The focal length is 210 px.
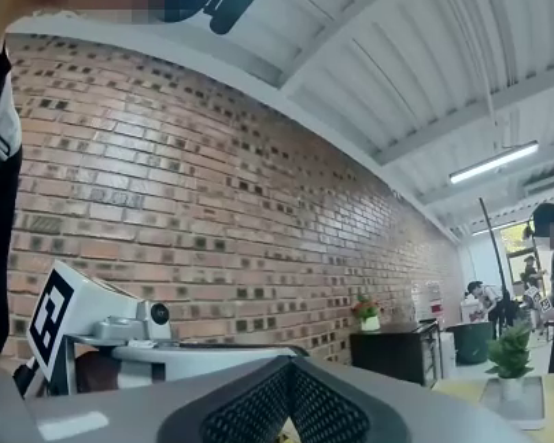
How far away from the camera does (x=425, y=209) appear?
3183mm

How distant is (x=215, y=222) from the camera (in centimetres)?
81.4

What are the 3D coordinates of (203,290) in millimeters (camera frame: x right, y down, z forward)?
(-261, 234, 684)

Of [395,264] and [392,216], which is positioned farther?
[392,216]

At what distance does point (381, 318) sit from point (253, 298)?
1062 mm

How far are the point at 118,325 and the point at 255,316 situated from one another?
715 mm

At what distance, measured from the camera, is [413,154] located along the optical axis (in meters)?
2.101

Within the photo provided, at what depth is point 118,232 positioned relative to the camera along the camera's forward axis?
23.36 inches

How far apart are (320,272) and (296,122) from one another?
3.468 ft

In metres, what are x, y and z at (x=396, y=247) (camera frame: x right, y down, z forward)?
(1.163, 0.225, 1.823)

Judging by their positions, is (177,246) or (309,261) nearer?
(177,246)

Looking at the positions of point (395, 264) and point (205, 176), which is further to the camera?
point (395, 264)

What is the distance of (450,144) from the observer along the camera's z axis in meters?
2.138

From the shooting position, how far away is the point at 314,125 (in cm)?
161.0

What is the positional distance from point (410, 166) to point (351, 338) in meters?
2.652

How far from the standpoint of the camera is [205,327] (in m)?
0.635

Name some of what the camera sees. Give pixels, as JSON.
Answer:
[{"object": "plant", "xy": [512, 355]}, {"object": "tray", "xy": [519, 410]}]

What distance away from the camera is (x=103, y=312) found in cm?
11.4
